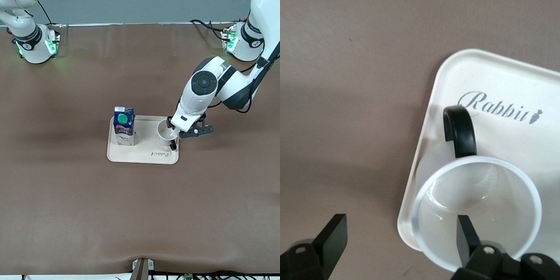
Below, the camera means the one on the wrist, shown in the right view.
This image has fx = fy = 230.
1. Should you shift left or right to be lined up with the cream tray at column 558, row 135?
right
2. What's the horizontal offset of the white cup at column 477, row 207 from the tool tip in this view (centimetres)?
right 7.8 centimetres
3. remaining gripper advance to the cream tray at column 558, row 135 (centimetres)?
8.5 centimetres
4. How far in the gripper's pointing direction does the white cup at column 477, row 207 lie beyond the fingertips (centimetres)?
9.2 centimetres
